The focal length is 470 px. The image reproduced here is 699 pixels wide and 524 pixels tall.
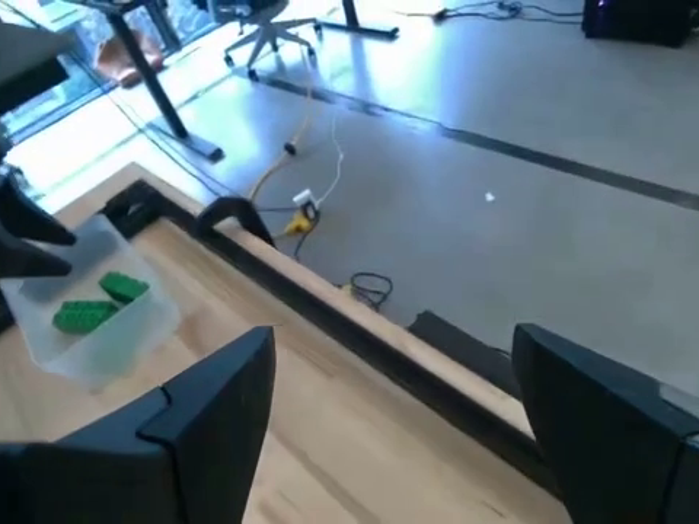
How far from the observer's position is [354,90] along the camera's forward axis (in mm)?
2683

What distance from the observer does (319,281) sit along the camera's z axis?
19.36 inches

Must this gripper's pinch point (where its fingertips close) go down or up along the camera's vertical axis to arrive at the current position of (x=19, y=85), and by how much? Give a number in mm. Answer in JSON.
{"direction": "up", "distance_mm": 326}

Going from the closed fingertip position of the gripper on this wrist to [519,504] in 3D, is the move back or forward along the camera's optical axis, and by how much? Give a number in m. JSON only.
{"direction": "forward", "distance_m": 0.207}

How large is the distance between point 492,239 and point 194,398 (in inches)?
68.16

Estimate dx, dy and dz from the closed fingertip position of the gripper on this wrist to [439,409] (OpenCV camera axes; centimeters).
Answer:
(5.9, 9.8, 26.3)

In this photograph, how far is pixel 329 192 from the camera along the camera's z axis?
210.5cm

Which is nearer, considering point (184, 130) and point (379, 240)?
point (379, 240)

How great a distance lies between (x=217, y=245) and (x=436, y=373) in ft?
1.014

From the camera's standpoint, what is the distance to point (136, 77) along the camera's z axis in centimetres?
327.6

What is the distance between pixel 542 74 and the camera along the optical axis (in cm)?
237.8

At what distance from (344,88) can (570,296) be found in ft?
6.003

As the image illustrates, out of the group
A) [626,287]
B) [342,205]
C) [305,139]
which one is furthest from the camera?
[305,139]

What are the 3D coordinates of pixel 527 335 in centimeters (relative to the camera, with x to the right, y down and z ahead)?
(3.7, 1.5, 9.8)

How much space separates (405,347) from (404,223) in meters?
1.490

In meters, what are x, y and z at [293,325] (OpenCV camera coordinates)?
(-0.055, 0.062, 0.467)

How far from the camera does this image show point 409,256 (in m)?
1.742

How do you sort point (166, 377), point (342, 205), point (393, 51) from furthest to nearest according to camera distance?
point (393, 51) → point (342, 205) → point (166, 377)

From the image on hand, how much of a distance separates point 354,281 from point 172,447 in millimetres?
1666

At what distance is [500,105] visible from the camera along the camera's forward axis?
89.76 inches

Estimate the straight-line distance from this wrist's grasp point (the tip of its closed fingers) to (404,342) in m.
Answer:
0.308

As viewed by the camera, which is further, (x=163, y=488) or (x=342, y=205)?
(x=342, y=205)

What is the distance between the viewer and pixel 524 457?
326 mm

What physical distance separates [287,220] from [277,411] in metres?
1.673

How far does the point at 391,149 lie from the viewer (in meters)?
2.225

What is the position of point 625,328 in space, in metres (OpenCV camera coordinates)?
(0.804, 0.193, 1.361)

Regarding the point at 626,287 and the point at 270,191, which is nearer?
the point at 626,287
